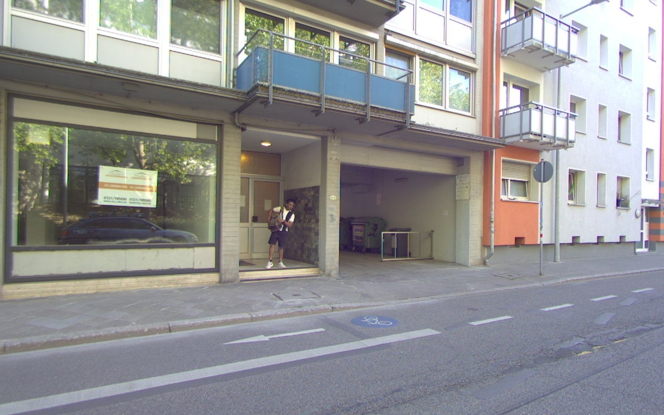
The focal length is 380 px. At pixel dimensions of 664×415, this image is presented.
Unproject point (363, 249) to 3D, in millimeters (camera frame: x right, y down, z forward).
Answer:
(1295, 1673, 15803)

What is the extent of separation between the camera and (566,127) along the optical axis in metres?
12.9

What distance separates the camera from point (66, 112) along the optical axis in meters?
6.77

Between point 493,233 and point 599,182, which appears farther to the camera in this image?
point 599,182

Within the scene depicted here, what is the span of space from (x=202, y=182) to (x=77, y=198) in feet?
43.5

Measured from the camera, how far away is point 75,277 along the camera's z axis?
267 inches

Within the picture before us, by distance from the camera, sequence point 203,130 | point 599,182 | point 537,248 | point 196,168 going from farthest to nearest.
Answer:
point 599,182 → point 537,248 → point 196,168 → point 203,130

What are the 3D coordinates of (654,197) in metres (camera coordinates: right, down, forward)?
(14.76, -0.42, 17.82)

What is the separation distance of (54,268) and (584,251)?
17.8 metres

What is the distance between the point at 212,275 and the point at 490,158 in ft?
30.1

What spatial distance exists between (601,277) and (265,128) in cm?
984

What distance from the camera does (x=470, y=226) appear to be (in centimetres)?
1227

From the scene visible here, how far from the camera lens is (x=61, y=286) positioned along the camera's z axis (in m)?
6.70

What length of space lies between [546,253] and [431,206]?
16.0 ft

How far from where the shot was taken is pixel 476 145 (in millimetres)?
11890

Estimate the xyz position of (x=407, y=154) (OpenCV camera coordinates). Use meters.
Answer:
(2.28, -1.53, 11.59)

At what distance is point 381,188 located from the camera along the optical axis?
636 inches

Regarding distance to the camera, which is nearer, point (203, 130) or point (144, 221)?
point (203, 130)

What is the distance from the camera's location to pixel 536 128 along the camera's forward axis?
11988mm

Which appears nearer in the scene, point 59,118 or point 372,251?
point 59,118

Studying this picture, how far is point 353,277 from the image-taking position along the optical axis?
357 inches

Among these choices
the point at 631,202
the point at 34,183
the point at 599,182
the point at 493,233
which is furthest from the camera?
the point at 631,202

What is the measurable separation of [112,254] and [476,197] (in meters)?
10.3
